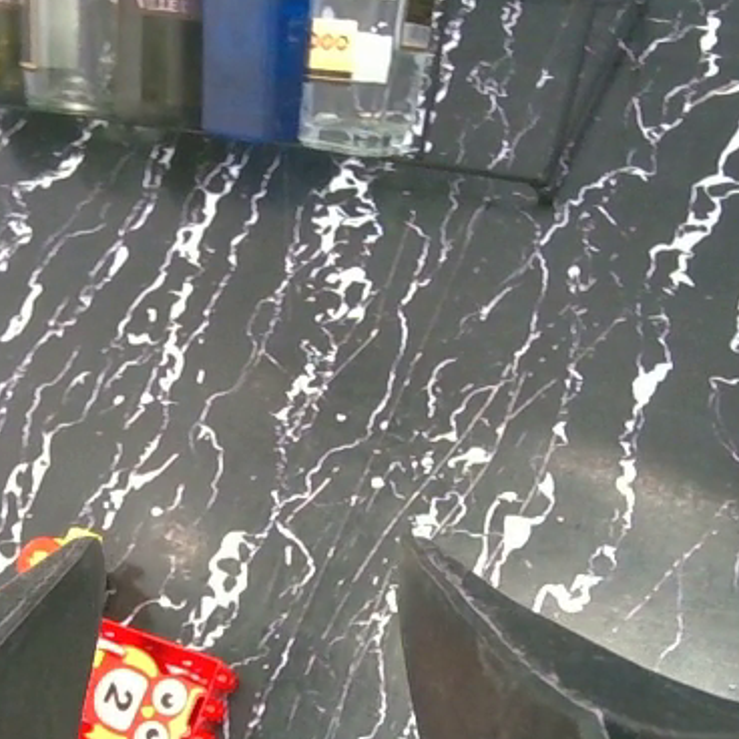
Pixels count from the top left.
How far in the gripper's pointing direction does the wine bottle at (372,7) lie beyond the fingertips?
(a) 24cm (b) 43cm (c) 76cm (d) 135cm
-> b
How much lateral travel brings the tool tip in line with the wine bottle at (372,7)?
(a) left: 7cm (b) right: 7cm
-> b
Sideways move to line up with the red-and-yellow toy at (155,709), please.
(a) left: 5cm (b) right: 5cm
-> a
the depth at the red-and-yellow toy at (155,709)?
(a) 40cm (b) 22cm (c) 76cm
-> a
